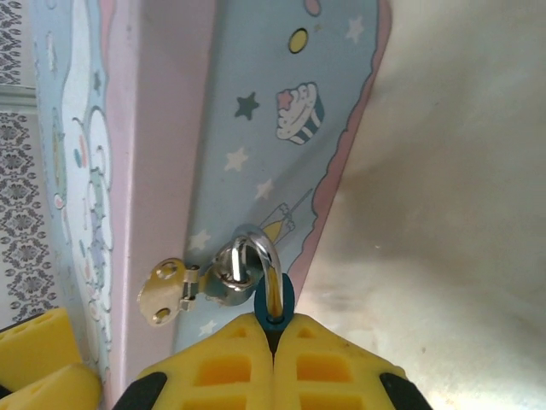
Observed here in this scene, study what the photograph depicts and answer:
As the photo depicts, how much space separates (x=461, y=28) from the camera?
8.5 cm

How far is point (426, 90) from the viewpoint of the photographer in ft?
0.306

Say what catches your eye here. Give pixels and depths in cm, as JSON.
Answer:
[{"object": "padlock", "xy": [275, 306], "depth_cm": 8.8}, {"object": "silver shackle", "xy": [256, 249], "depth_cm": 9.1}, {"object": "light blue cartoon tin", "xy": [264, 128], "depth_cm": 8.4}, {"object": "marbled table", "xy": [444, 213], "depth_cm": 9.4}, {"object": "small brass hasp plate", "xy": [166, 290], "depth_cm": 9.0}]

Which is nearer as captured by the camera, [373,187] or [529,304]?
[529,304]

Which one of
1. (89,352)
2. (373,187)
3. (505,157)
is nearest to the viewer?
(505,157)

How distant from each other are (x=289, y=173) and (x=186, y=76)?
0.043 m

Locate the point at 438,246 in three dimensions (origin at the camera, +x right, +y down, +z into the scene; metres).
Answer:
(0.048, 0.011, 0.096)

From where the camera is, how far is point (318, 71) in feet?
0.284

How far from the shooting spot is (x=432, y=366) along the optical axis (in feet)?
0.337

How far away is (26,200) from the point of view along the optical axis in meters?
0.641

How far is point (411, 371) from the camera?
0.355 feet

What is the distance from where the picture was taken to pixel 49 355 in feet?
0.604

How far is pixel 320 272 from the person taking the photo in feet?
0.442

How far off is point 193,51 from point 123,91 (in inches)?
0.61

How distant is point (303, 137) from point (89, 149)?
0.058 meters

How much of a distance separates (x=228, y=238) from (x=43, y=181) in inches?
28.52

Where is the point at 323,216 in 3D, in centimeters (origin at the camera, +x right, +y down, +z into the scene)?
(1.9, 0.3, 12.5)

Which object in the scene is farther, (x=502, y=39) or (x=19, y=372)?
(x=19, y=372)
